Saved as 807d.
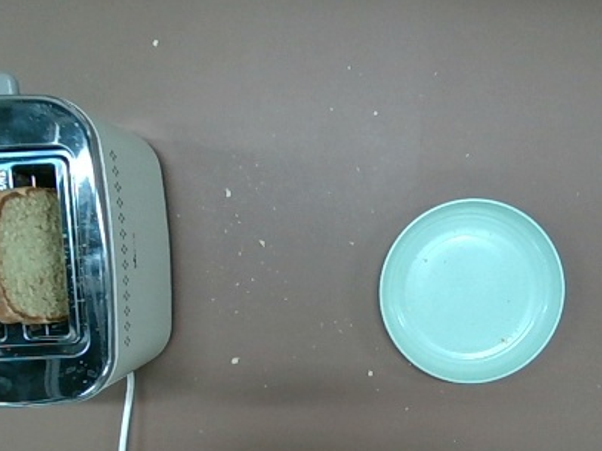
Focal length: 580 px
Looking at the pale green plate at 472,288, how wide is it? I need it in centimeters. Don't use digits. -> twenty centimetres
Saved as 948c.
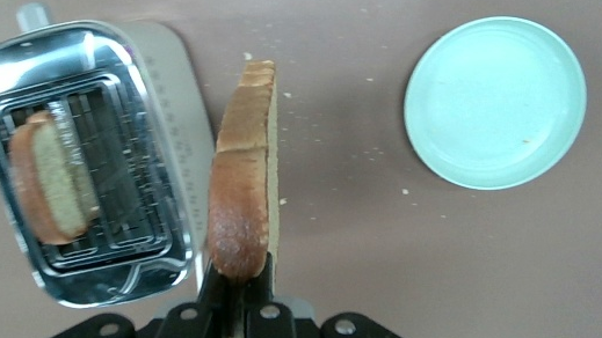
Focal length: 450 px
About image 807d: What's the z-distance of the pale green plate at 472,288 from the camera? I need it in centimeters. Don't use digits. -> sixty-three centimetres
